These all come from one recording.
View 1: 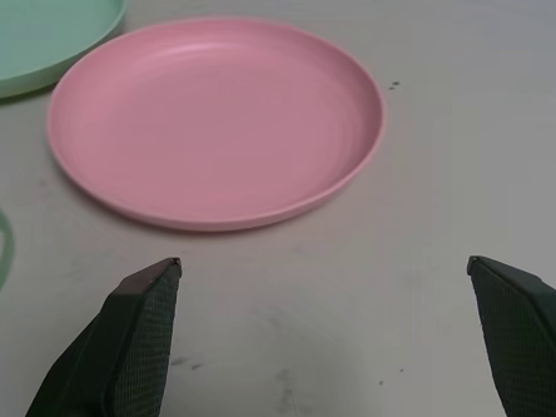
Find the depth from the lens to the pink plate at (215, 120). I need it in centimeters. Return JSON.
{"answer_cm": 30}
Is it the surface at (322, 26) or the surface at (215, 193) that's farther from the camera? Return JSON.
{"answer": "surface at (322, 26)"}
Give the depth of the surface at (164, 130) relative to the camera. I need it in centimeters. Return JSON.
{"answer_cm": 29}
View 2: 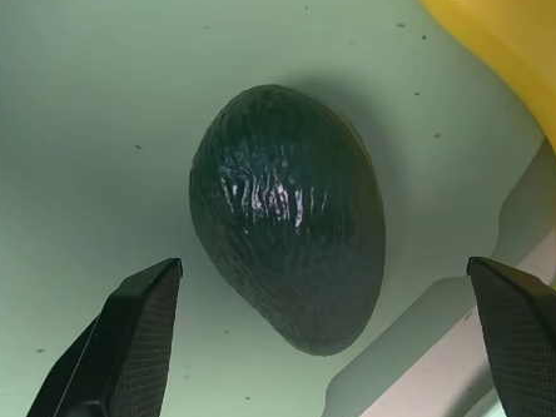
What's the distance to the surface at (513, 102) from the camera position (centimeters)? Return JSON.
{"answer_cm": 19}
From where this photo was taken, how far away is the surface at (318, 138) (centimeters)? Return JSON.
{"answer_cm": 14}
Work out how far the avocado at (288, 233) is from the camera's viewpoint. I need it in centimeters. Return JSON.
{"answer_cm": 14}
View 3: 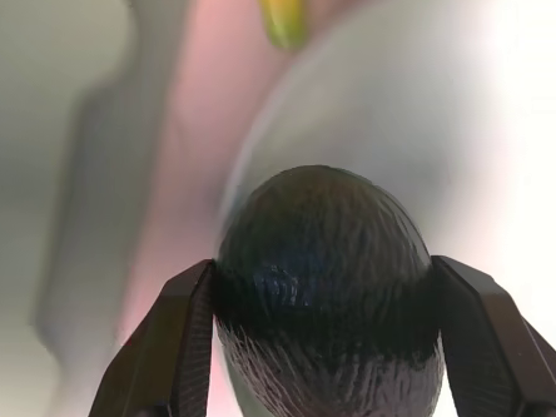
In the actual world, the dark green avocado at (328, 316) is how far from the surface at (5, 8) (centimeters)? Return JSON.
{"answer_cm": 11}
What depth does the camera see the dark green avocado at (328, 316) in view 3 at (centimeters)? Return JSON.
{"answer_cm": 10}
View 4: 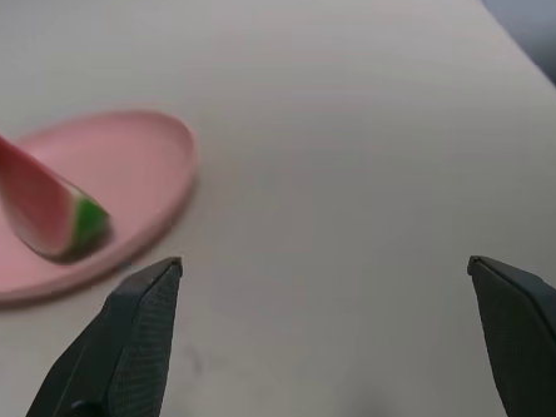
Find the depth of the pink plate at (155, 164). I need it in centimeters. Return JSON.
{"answer_cm": 37}
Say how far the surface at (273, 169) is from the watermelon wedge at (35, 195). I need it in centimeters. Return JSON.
{"answer_cm": 15}
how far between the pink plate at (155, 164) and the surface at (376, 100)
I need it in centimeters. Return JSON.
{"answer_cm": 18}
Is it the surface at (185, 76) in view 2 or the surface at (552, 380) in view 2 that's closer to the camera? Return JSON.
{"answer": "surface at (552, 380) in view 2"}
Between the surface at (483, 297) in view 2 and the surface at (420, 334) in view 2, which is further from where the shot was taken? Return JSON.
{"answer": "surface at (420, 334) in view 2"}
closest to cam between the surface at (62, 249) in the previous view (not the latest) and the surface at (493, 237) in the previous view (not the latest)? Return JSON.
{"answer": "surface at (62, 249) in the previous view (not the latest)"}
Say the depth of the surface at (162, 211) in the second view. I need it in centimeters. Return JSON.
{"answer_cm": 17}
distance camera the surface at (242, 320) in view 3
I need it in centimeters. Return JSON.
{"answer_cm": 11}
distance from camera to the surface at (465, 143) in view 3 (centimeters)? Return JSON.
{"answer_cm": 17}
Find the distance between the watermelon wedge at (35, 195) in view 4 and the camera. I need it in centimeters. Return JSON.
{"answer_cm": 29}
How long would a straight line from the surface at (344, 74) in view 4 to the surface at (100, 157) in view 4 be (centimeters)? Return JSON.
{"answer_cm": 22}
